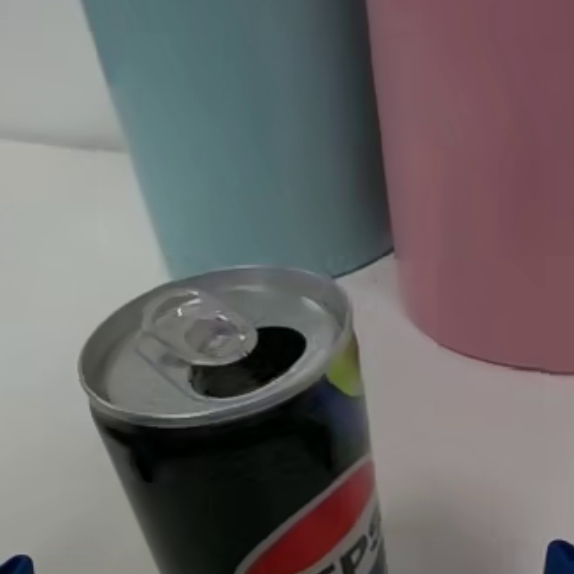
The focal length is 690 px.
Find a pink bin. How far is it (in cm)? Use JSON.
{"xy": [543, 35], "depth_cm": 19.8}
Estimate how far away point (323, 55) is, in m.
0.293
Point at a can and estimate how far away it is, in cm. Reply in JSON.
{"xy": [241, 436], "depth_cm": 11.4}
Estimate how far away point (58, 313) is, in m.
0.378
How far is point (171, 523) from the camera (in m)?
0.127
